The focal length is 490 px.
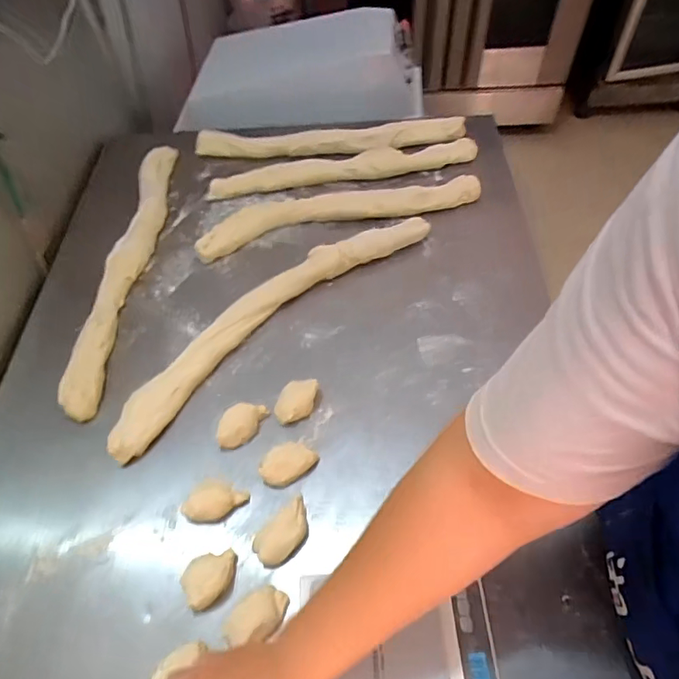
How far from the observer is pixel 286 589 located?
0.545 m

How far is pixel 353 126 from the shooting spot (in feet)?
3.094

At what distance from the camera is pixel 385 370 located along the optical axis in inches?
26.57

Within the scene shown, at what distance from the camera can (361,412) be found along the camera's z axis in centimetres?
64.3

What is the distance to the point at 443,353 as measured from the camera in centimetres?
67.8

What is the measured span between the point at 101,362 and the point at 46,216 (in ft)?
1.017

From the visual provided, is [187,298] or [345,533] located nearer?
[345,533]

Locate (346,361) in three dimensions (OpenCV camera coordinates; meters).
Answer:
(0.009, 0.031, 0.687)

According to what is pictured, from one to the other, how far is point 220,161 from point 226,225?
21.6 cm

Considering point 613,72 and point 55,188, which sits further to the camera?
point 613,72

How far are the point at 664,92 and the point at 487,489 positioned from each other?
245.6 centimetres

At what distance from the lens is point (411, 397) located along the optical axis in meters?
0.650

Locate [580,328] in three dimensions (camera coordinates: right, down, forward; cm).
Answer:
(11.8, -0.5, 24.1)

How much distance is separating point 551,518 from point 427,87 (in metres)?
1.899

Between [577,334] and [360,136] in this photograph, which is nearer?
[577,334]

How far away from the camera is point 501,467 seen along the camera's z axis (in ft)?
0.978

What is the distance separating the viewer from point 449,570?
0.346 m

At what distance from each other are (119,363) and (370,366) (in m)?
0.364

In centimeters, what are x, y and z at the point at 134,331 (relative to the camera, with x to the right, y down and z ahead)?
(-30.8, -1.2, 74.4)

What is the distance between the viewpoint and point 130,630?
52.7 cm

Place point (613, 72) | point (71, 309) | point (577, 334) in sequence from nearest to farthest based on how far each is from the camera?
point (577, 334), point (71, 309), point (613, 72)

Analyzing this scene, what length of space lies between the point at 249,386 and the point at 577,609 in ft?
1.518

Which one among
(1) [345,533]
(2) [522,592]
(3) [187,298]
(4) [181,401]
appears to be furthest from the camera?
(3) [187,298]
